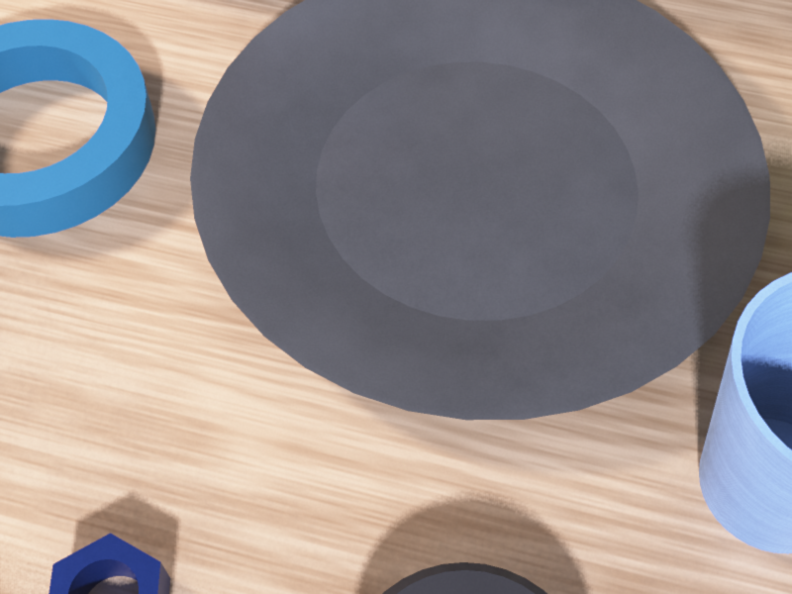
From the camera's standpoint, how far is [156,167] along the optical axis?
503 mm

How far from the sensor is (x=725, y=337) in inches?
18.00

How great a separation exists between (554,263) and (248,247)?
13.3cm

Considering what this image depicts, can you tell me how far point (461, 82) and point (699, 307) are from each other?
165mm

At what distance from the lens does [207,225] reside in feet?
1.512

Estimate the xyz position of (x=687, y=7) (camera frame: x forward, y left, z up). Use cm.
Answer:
(55.8, -15.1, 15.0)

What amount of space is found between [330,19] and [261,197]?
0.354 feet

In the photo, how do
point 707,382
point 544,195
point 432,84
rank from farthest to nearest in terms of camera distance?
point 432,84 → point 544,195 → point 707,382

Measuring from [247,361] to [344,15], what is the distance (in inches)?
7.40

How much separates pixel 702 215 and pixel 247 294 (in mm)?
201

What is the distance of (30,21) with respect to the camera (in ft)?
1.701

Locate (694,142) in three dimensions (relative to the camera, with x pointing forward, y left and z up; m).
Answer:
(0.495, -0.137, 0.071)

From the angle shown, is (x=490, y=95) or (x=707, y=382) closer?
(x=707, y=382)

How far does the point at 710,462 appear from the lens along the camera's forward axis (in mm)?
397

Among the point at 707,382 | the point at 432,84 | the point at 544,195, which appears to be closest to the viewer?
the point at 707,382

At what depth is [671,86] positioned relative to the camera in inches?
20.09

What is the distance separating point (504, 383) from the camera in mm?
428

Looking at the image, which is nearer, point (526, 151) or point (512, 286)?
point (512, 286)

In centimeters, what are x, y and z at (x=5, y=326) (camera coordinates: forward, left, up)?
(45.9, 16.6, -1.2)

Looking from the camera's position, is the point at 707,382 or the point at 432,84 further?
the point at 432,84

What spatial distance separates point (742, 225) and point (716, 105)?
0.223 feet

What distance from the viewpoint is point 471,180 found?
0.495m

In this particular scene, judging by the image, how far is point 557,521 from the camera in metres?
0.415
